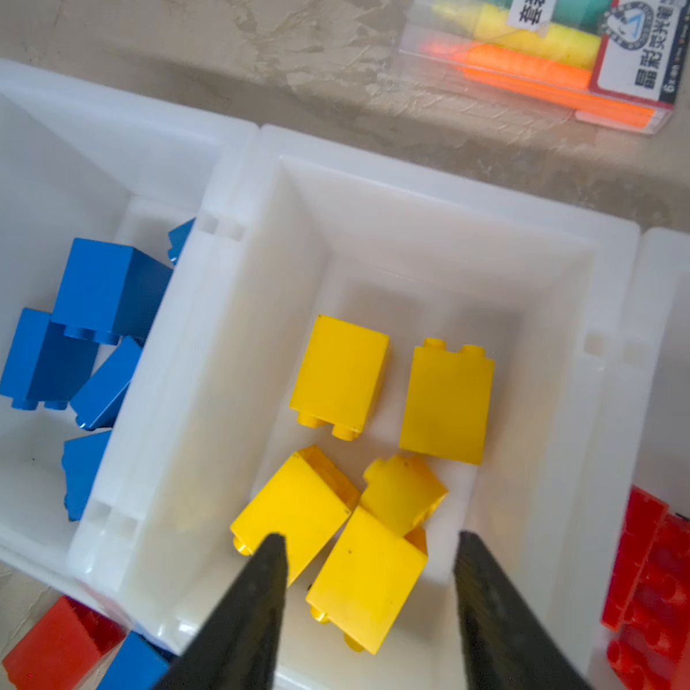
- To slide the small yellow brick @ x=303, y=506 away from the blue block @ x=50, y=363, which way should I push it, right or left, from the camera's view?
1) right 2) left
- 1)
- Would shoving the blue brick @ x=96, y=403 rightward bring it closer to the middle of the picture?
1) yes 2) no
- 1)
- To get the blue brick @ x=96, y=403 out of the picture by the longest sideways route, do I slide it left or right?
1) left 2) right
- 2)
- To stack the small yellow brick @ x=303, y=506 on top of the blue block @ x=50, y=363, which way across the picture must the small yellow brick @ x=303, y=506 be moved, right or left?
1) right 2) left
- 2)
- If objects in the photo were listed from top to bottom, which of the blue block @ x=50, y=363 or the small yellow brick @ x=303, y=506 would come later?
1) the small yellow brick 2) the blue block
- 1)
